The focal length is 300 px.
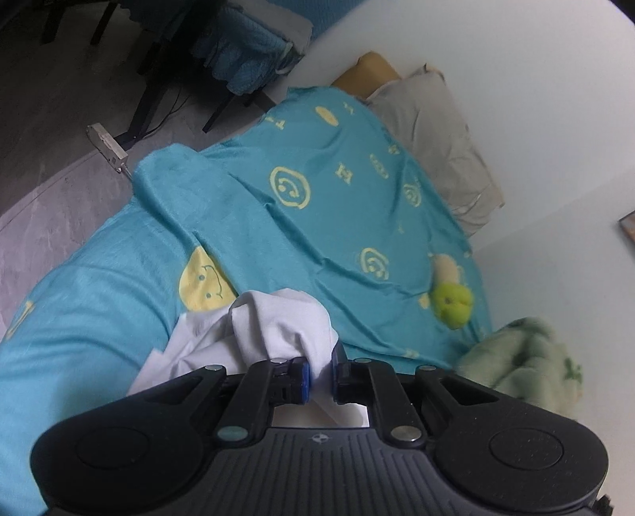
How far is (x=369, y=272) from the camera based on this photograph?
19.20 inches

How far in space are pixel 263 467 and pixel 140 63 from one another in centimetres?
137.9

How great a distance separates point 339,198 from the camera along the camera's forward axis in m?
0.525

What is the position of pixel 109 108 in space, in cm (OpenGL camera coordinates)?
(-69.1, 54.4, -65.5)

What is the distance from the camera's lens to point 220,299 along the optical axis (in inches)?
11.05

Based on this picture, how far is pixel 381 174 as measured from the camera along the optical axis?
0.737 metres

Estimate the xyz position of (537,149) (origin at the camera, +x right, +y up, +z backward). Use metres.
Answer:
(0.994, 0.579, -0.986)

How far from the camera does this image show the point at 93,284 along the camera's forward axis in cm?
19.9

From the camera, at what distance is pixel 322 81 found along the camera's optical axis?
1.082 metres

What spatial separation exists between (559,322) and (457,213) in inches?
23.92

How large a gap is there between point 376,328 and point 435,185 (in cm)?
78.2

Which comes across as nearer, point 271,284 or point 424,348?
point 271,284

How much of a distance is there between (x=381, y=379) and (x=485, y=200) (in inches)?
48.40

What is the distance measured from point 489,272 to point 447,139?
0.718 metres

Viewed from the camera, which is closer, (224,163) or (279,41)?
(224,163)

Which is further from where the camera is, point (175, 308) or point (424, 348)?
point (424, 348)

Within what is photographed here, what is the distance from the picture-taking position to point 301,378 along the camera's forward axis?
10.3cm

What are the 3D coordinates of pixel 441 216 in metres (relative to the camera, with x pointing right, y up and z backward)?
(0.433, 0.212, -0.991)

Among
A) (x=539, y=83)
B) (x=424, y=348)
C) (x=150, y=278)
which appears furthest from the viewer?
(x=539, y=83)

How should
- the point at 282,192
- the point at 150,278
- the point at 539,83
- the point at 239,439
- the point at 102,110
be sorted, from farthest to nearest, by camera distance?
1. the point at 539,83
2. the point at 102,110
3. the point at 282,192
4. the point at 150,278
5. the point at 239,439

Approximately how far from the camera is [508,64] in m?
0.794

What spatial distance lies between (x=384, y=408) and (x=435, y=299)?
2.081 ft

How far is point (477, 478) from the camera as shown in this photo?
40 millimetres
